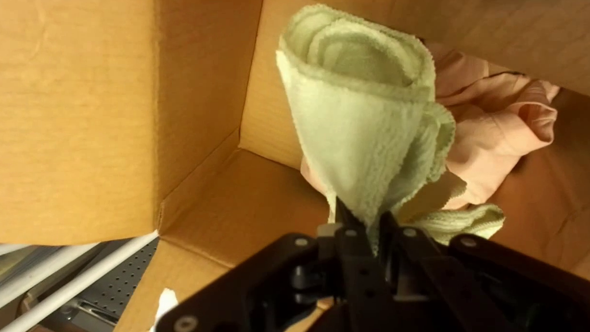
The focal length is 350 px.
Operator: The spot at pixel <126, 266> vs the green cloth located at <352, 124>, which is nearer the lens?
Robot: green cloth located at <352, 124>
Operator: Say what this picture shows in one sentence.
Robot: A black gripper is holding a pale green cloth over an open cardboard box that has pink fabric in it.
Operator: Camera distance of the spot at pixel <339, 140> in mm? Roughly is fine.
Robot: 147
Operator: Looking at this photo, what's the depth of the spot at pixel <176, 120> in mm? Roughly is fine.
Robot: 269
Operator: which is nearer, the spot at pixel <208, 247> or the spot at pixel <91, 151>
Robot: spot at pixel <91, 151>
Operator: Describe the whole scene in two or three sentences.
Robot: The view looks into an open brown cardboard box, where a black gripper pinches a pale green, towel-like cloth. Some pink fabric lies in the box behind the cloth. Outside the box, at the lower left, there are white bars and a dark perforated surface.
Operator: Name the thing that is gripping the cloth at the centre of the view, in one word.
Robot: Gripper
